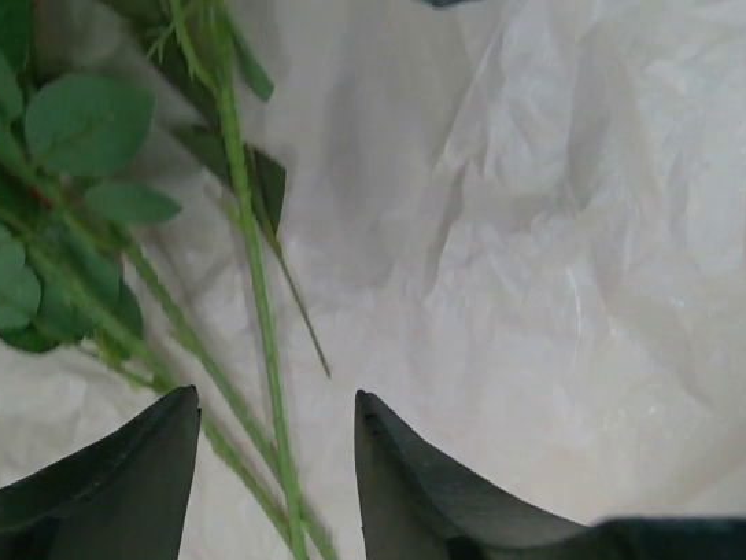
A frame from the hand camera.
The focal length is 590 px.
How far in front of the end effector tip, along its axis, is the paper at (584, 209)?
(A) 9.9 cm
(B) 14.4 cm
A

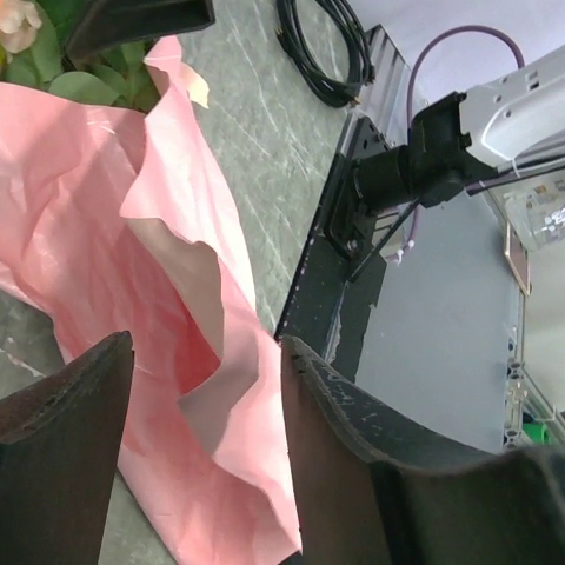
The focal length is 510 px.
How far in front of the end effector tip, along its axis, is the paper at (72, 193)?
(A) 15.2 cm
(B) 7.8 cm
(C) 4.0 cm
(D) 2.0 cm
A

